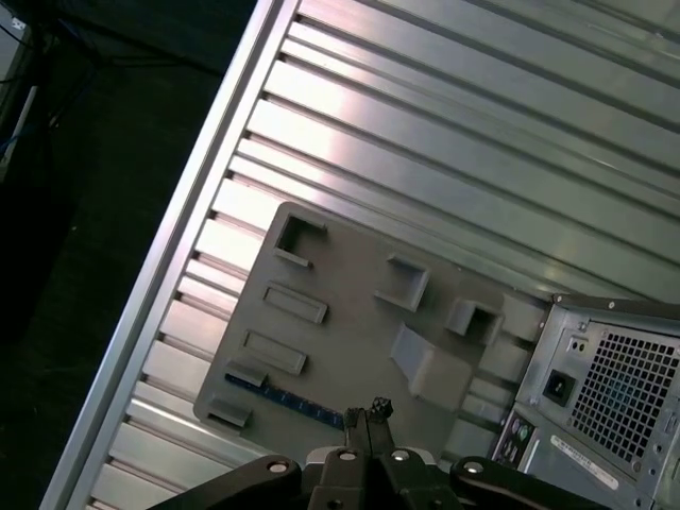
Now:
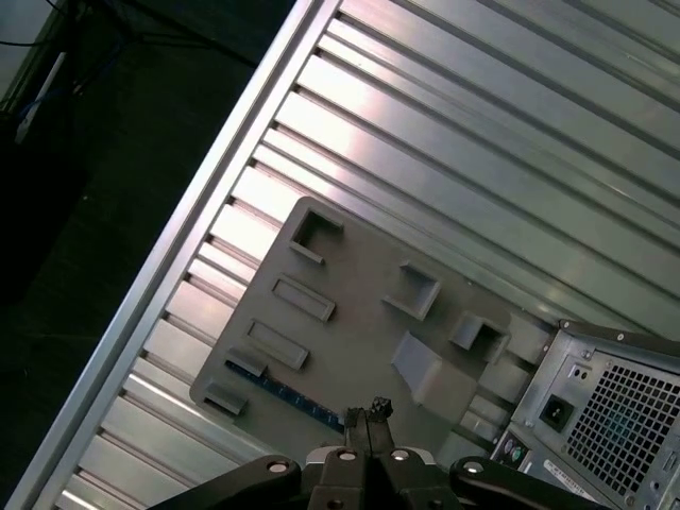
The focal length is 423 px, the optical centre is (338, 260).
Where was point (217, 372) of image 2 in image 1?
[218, 386]
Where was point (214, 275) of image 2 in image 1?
[204, 291]
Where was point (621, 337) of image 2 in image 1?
[612, 305]
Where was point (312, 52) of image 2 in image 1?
[276, 58]
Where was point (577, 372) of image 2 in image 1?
[575, 344]
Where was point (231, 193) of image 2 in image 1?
[211, 207]
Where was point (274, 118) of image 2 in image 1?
[246, 127]
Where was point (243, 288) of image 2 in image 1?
[235, 300]
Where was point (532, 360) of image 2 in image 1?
[530, 338]
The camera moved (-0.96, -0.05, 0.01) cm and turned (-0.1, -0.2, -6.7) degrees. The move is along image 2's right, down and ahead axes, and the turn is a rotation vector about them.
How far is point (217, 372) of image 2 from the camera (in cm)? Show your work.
In image 1: (218, 386)
Lens distortion: small
With the camera's turn undone = (218, 386) rotated by (0.1, 0.2, 6.7) degrees = (206, 370)
Disparity in x = 206 - 217 = -11 px
Pixels from centre = 206 - 338 = -132 px
Depth = (focal length · move right - pixels from centre · move ahead) / disparity = (423 · (-0.96) - (-132) · 0.01) / (-11) = (-406.08 - (-1.32)) / (-11) = -404.76 / (-11) = 36.8 cm
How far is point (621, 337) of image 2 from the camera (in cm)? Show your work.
In image 1: (612, 305)
Lens distortion: small
With the camera's turn undone = (612, 305) rotated by (0.1, 0.2, 6.7) degrees = (607, 336)
Disparity in x = 607 - 621 = -14 px
Pixels from centre = 607 - 338 = 269 px
Depth = (focal length · move right - pixels from centre · move ahead) / disparity = (423 · (-0.96) - 269 · 0.01) / (-14) = (-406.08 - 2.69) / (-14) = -408.77 / (-14) = 29.2 cm
